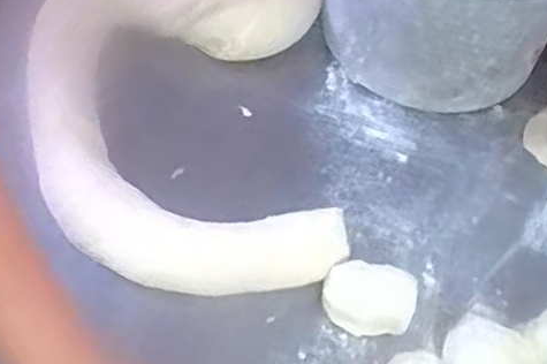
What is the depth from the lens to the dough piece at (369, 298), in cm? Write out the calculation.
Edge pixels: (320, 298), (418, 298)
Real size across the view ≈ 6.5 cm
Apparent size = 418 − 320 = 98 px
Focal length ≈ 700 px
Distance from the camera = focal length × real size / apparent size = 700 × 6.5 / 98 = 46.4 cm
